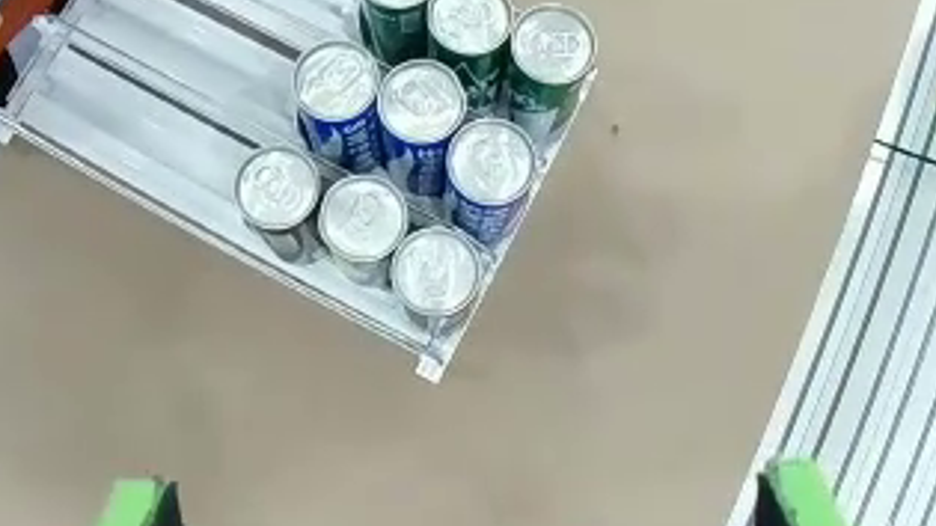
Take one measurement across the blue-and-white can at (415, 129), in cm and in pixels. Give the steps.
Physical size: about 4.3 cm
Opposite edges: (381, 129), (456, 129)
Size in pixels = 456 - 381 = 75 px
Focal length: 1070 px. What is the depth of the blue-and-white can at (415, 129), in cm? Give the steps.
Depth = focal length * physical size / size in pixels = 1070 * 4.3 / 75 = 61.3 cm
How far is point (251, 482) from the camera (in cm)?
69.1
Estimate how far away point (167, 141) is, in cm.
74.5
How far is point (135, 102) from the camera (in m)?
0.751
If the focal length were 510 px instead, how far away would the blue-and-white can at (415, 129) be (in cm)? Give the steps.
Depth = focal length * physical size / size in pixels = 510 * 4.3 / 75 = 29.2 cm
